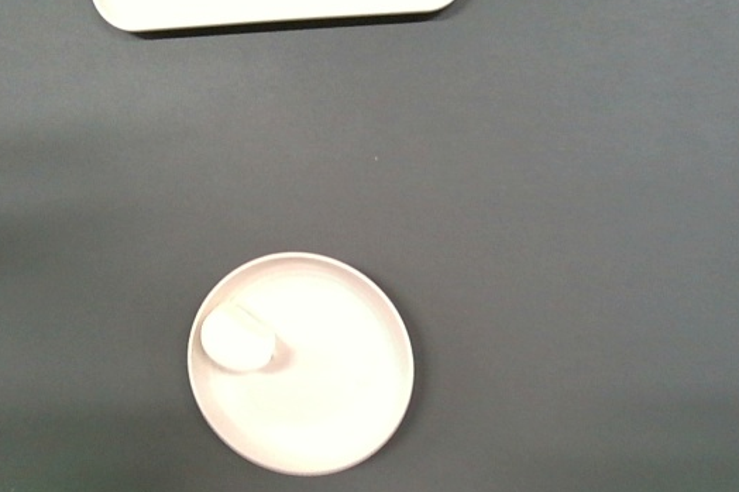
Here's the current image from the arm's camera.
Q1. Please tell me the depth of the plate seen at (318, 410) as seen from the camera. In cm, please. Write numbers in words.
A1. Forty-nine centimetres

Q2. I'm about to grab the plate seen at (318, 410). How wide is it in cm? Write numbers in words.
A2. Twenty centimetres

